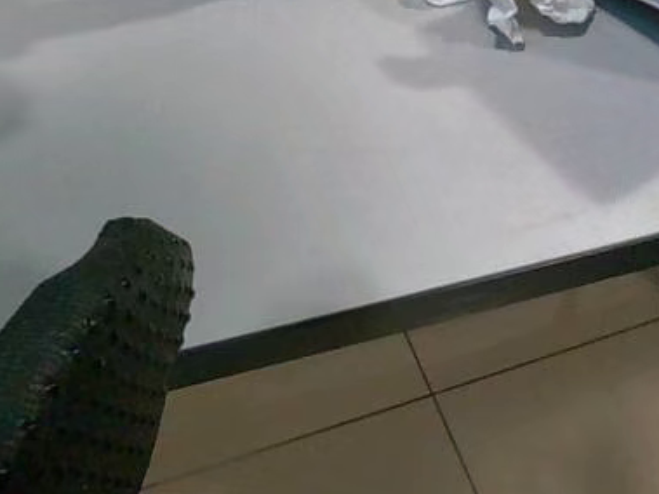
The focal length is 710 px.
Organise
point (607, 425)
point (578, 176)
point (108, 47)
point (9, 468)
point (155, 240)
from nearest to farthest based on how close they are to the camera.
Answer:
1. point (9, 468)
2. point (155, 240)
3. point (578, 176)
4. point (108, 47)
5. point (607, 425)

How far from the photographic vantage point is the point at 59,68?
0.234m

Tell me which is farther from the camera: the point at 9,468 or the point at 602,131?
the point at 602,131

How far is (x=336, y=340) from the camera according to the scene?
0.177 meters

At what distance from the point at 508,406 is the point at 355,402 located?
191 millimetres

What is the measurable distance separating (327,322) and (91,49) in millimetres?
134

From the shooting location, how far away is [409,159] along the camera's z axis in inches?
7.96

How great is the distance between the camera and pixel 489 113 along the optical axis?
213mm

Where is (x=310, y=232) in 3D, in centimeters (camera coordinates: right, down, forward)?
(-0.5, -0.4, 18.7)

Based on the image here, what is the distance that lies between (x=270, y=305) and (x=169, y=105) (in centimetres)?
8.2

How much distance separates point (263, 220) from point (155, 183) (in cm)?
3.4

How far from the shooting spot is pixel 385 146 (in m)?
0.205

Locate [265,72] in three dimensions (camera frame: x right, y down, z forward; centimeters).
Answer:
(-2.1, -5.7, 22.9)

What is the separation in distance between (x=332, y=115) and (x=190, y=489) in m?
0.731

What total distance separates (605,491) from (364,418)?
29.5 cm

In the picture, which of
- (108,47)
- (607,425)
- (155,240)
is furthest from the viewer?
(607,425)

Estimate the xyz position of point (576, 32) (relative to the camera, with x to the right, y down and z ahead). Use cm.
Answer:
(8.6, -7.5, 23.6)

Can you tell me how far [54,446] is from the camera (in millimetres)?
65

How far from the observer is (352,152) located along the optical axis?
20.5cm

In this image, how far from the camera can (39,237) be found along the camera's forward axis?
191 mm

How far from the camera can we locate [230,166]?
0.667ft

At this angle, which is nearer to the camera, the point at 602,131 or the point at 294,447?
the point at 602,131

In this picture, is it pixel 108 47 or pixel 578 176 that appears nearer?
pixel 578 176
